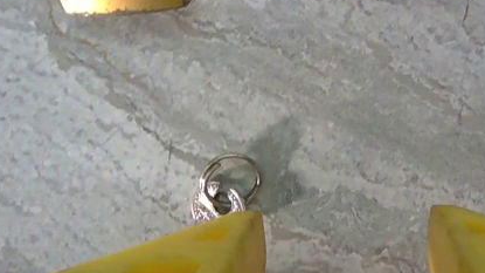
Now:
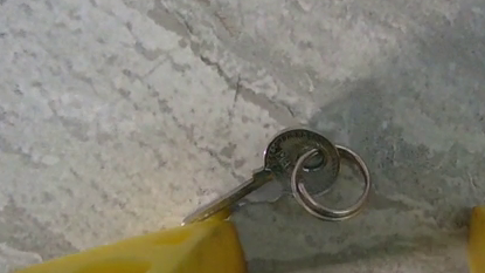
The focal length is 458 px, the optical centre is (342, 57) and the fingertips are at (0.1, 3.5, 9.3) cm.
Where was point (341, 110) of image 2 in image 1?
[248, 162]
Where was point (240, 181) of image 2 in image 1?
[175, 220]
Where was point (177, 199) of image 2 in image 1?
[129, 237]
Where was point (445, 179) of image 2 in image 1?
[334, 214]
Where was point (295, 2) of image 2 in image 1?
[209, 84]
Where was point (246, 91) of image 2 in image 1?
[176, 151]
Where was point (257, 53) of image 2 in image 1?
[183, 122]
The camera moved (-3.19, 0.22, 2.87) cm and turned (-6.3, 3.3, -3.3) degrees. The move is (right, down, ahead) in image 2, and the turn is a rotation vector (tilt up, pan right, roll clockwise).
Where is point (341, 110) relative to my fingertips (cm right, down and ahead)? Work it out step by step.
Same point in image 1: (248, 162)
Lens distortion: small
With the camera's turn undone = (248, 162) rotated by (6.3, -3.3, 3.3) degrees = (218, 105)
Disparity in x = 218 - 341 = -123 px
Pixels from centre = 218 - 342 = -124 px
Depth = (focal length · move right - pixels from centre · move ahead) / disparity = (458 · (-3.19) - (-124) · 2.87) / (-123) = (-1461.02 - (-355.88)) / (-123) = -1105.14 / (-123) = 9.0 cm
Right of the camera = (x - centre x) · depth / focal length = (341 - 342) · 9.0 / 458 = 0.0 cm
Down from the camera = (y - centre y) · depth / focal length = (110 - 57) · 9.0 / 458 = 1.0 cm
From the fingertips = (right, down, depth) - fingertips = (0.0, 1.0, 9.0) - (0.1, 3.5, 9.3) = (-0.1, -2.5, -0.3) cm
Would the fingertips close on that exact spot? no
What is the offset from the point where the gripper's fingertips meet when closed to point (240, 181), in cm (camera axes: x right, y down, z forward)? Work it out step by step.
Same point in image 1: (175, 220)
Lens distortion: small
With the camera's turn undone = (175, 220) rotated by (6.3, -3.3, 3.3) degrees = (143, 158)
Disparity in x = 143 - 240 = -97 px
Pixels from centre = 143 - 342 = -199 px
Depth = (focal length · move right - pixels from centre · move ahead) / disparity = (458 · (-3.19) - (-199) · 2.87) / (-97) = (-1461.02 - (-571.13)) / (-97) = -889.89 / (-97) = 9.2 cm
Right of the camera = (x - centre x) · depth / focal length = (240 - 342) · 9.2 / 458 = -2.0 cm
Down from the camera = (y - centre y) · depth / focal length = (181 - 57) · 9.2 / 458 = 2.5 cm
From the fingertips = (right, down, depth) - fingertips = (-2.0, 2.5, 9.2) - (0.1, 3.5, 9.3) = (-2.1, -1.0, -0.1) cm
Would the fingertips close on that exact spot? maybe
